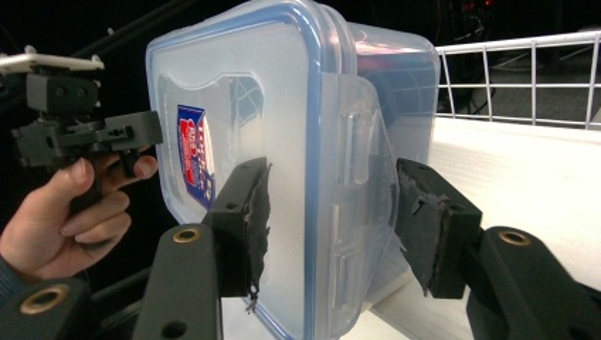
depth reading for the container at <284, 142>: 0.096 metres
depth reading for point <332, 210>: 0.088 metres
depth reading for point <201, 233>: 0.065 metres
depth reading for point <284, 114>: 0.094 metres
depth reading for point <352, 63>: 0.080 metres
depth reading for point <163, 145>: 0.258 metres
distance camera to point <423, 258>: 0.081 metres
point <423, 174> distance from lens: 0.090 metres
